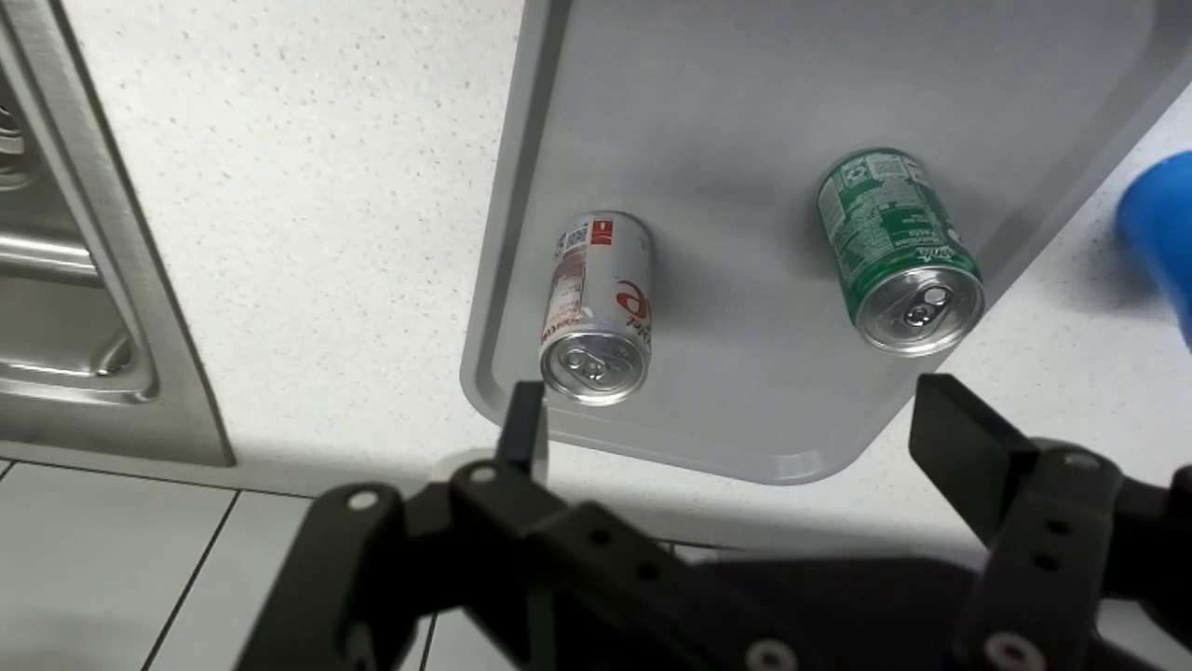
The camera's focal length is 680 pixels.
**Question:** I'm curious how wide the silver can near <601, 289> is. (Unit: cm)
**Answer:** about 5.2cm

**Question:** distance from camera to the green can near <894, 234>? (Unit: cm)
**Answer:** about 30.4cm

